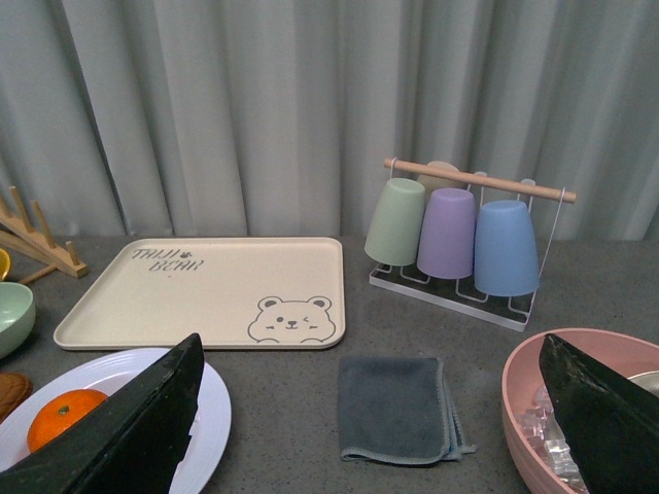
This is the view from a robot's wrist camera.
Moving the orange @ (72,406) over to the pink bowl @ (630,355) requires a horizontal shift in the frame to the right.
To line up with the gripper, the plate @ (104,375) must be moved to the right in this image.
The plate @ (104,375), compared to the grey cloth @ (399,419), appears on the left side in the image.
